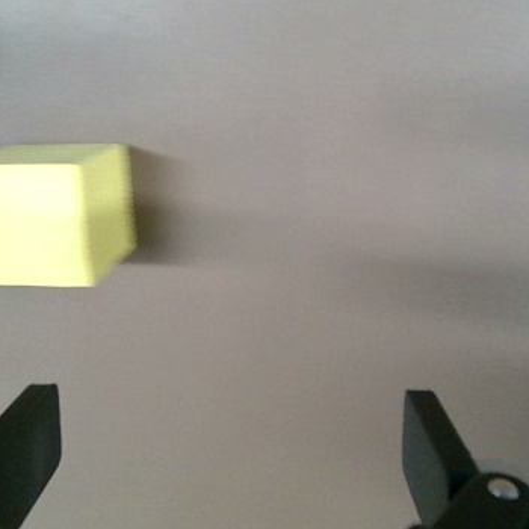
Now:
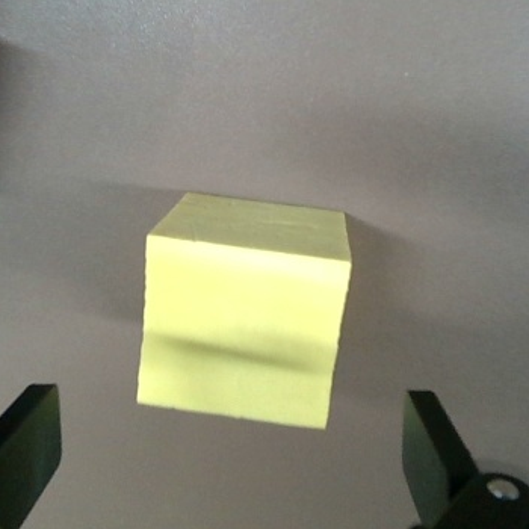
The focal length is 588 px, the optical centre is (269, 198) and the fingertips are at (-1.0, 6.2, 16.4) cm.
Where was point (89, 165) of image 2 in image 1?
out of view
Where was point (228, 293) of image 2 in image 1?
[7, 197]
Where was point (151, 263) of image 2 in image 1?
out of view
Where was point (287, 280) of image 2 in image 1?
[41, 181]
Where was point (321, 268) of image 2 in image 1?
[61, 170]
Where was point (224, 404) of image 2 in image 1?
[21, 276]
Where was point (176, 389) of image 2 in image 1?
out of view
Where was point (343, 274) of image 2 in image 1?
[78, 173]
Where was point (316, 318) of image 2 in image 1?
[65, 204]
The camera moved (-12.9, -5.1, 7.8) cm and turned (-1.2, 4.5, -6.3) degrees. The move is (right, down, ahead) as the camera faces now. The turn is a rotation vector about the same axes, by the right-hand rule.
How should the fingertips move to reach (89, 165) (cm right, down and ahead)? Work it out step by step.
Match in image 1: out of view, so can't triangulate
Depth ≈ 24.0 cm
Right of the camera = (x - centre x) · depth / focal length = (89 - 269) · 24.0 / 588 = -7.3 cm
Down from the camera = (y - centre y) · depth / focal length = (165 - 198) · 24.0 / 588 = -1.3 cm
From the fingertips = (right, down, depth) - fingertips = (-7.3, -1.3, 24.0) - (-1.0, 6.2, 16.4) = (-6.3, -7.5, 7.6) cm
Between the fingers? no
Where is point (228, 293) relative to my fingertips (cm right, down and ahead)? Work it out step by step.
Match in image 1: (7, 197)
Lens distortion: small
Corrected for the turn = (7, 197) rotated by (1.2, -4.5, 6.3) degrees = (-48, 152)
Shift in x = -48 - 228 = -276 px
Pixels from centre = -48 - 269 = -317 px
Depth = (focal length · move right - pixels from centre · move ahead) / shift = (588 · (-12.9) - (-317) · 7.8) / (-276) = (-7585.2 - (-2472.6)) / (-276) = -5112.6 / (-276) = 18.5 cm
Right of the camera = (x - centre x) · depth / focal length = (228 - 269) · 18.5 / 588 = -1.3 cm
Down from the camera = (y - centre y) · depth / focal length = (293 - 198) · 18.5 / 588 = 3.0 cm
From the fingertips = (right, down, depth) - fingertips = (-1.3, 3.0, 18.5) - (-1.0, 6.2, 16.4) = (-0.3, -3.2, 2.1) cm
Between the fingers? no
